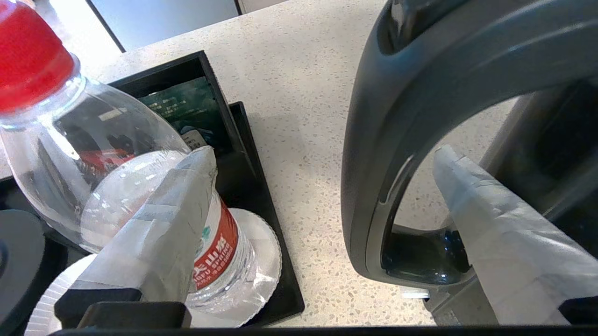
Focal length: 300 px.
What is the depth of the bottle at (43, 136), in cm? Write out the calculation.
True span ≈ 4.2 cm
Endpoints: (13, 173), (92, 79)
Apparent span = √((92 − 13)² + (173 − 79)²) = 123 px
Depth = focal length × true span / apparent span = 300 × 4.2 / 123 = 10.2 cm
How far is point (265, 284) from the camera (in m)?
0.226
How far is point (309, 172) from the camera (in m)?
0.308
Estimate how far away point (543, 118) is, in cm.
8.9
